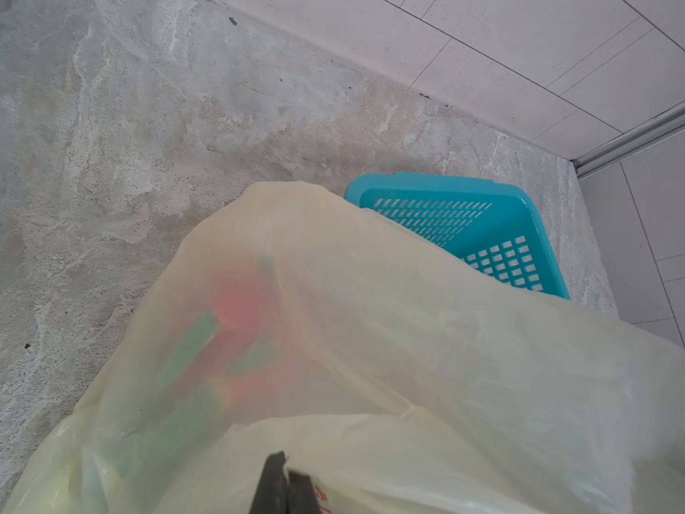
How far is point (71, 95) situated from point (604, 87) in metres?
0.75

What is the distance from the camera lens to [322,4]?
43.3cm

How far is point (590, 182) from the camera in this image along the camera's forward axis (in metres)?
0.81

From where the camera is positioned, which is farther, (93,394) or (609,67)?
(609,67)

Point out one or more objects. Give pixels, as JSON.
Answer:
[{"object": "teal mesh basket", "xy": [465, 217]}]

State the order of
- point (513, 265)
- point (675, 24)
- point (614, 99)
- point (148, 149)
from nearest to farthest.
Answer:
point (148, 149)
point (513, 265)
point (675, 24)
point (614, 99)

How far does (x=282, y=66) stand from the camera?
16.22 inches

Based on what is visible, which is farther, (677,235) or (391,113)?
(677,235)

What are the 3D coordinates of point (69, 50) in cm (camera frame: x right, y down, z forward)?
(-24.8, -17.7, 27.2)

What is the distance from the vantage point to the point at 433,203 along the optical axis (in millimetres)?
379

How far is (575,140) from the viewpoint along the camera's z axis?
2.427ft

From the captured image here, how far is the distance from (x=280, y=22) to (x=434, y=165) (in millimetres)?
274

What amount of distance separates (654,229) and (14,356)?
3.165ft

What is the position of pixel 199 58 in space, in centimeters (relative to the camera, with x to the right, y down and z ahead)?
(-15.6, -20.0, 34.7)

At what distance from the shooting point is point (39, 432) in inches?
7.41

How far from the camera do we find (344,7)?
0.44 m

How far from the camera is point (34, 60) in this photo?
25.3 cm

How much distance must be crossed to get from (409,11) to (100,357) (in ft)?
1.67
